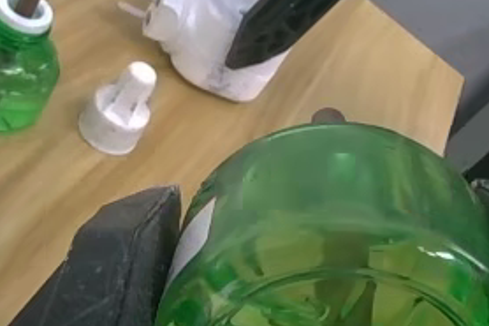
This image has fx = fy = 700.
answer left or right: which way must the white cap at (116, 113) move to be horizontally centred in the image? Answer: Right
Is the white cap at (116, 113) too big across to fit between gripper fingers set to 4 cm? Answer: No
